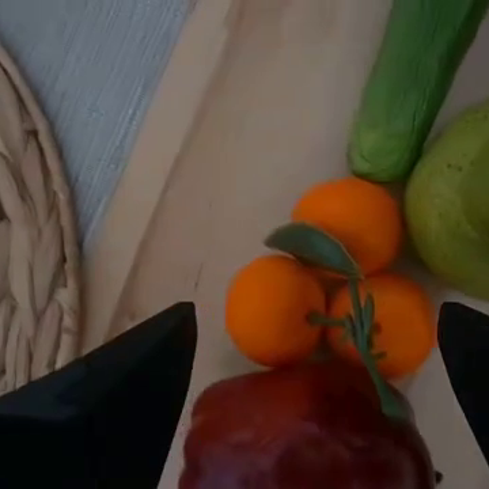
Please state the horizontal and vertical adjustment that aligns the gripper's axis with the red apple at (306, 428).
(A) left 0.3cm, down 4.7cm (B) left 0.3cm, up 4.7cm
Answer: A
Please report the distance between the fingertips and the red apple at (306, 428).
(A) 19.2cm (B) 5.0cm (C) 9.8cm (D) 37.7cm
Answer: B
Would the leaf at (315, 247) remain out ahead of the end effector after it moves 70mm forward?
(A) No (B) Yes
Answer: A
